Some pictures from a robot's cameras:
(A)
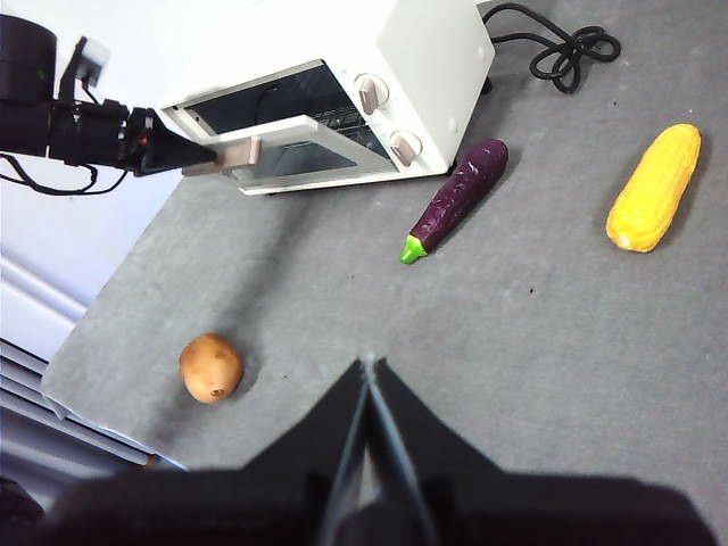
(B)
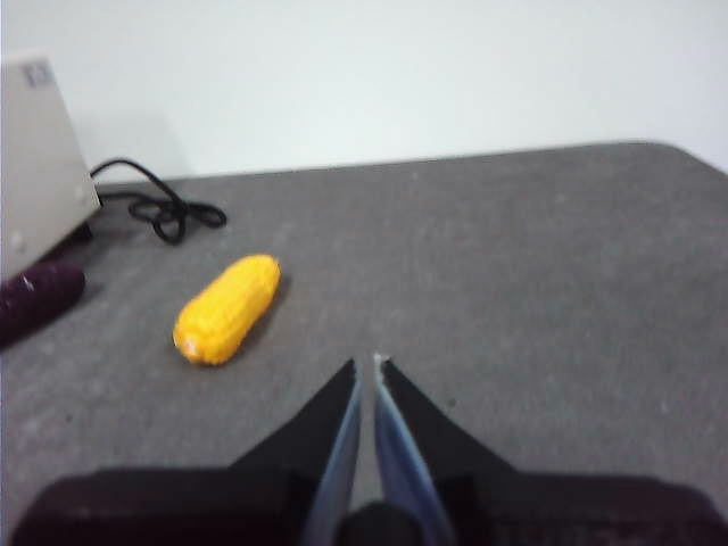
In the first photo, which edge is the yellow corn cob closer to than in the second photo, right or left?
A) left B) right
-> B) right
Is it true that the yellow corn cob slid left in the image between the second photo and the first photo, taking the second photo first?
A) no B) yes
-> A) no
